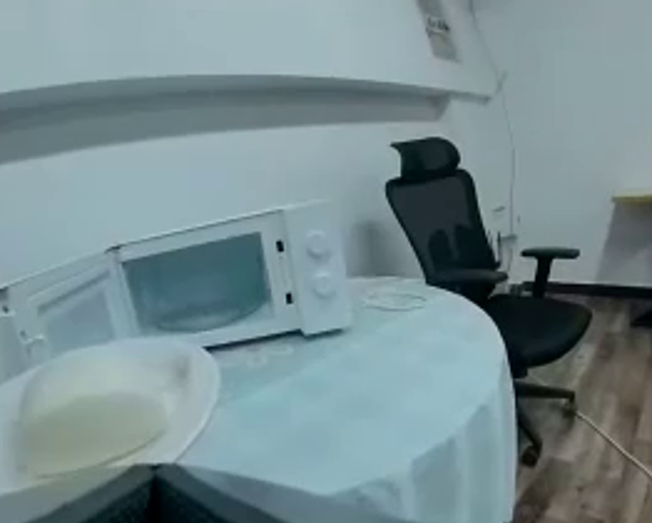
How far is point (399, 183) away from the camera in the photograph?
162.3cm

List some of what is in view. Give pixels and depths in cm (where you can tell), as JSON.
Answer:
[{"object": "microwave", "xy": [210, 282], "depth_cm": 76.5}, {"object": "plate", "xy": [195, 382]}]

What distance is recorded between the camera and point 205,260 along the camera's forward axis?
29.25 inches

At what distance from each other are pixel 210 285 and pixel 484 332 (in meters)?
0.53

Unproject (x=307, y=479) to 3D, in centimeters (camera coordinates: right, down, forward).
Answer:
(-0.5, 22.7, 37.8)

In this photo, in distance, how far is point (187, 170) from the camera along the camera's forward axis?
4.109ft

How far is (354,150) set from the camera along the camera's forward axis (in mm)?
1944

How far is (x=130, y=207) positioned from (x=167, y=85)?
445mm

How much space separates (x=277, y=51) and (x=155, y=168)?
27.30 inches

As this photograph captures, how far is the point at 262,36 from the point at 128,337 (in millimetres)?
1258

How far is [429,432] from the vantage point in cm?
44.9

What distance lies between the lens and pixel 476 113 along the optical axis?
9.616 feet

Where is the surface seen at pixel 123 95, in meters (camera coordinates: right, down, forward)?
(-0.616, -0.563, 1.050)

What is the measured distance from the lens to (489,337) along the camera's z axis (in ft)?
2.26

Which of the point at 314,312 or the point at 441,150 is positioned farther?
the point at 441,150

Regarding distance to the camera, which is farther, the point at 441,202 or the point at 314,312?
the point at 441,202

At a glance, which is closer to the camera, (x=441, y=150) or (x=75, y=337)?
(x=75, y=337)

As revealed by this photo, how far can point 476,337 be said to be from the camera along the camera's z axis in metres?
0.69
